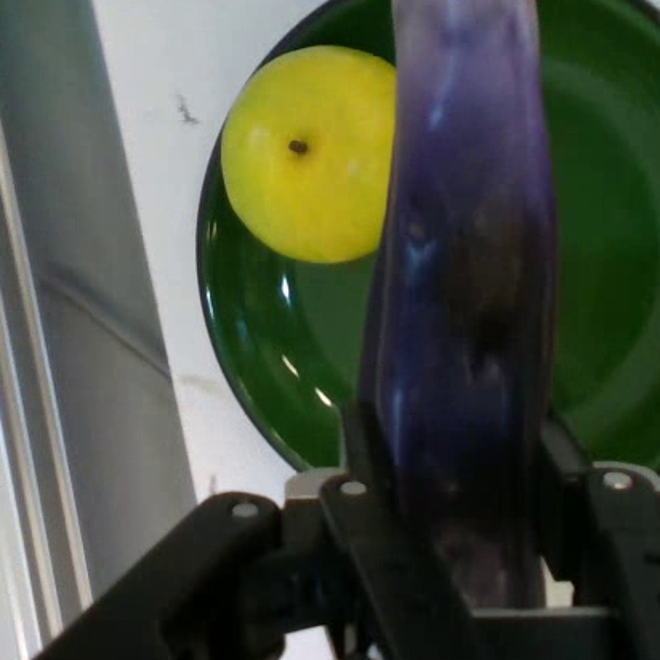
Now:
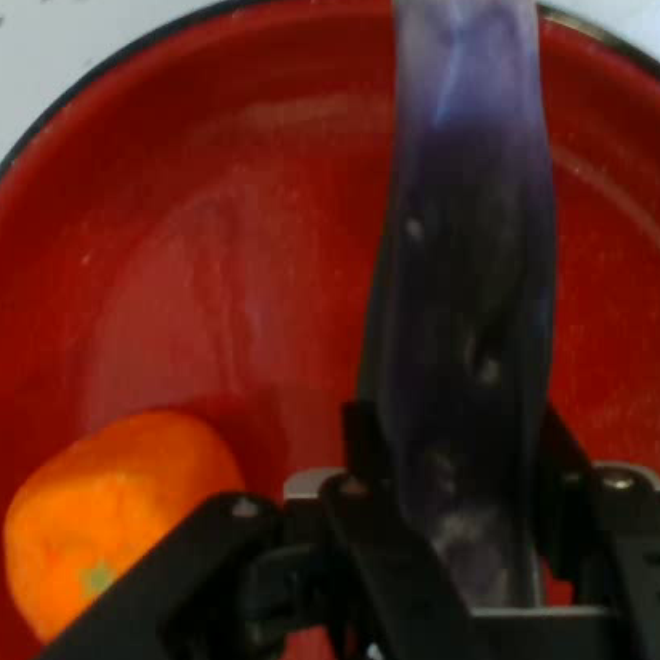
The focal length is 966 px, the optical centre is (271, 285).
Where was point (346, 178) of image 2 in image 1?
out of view
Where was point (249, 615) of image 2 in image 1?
moved
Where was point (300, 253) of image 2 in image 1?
out of view
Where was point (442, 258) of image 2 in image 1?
moved
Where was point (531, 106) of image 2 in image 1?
moved
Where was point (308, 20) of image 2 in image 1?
out of view
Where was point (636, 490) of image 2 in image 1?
on the gripper
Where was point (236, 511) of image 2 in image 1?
on the gripper
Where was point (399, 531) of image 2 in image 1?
on the gripper
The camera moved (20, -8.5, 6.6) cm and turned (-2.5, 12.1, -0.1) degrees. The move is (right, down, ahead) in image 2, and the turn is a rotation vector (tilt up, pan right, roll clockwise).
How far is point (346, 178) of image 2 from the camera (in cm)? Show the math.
In image 1: out of view, so can't triangulate
Depth by eye ≈ 26.8 cm
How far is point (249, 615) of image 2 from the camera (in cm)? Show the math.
In image 1: it moved, so can't triangulate
Depth by eye ≈ 12.7 cm
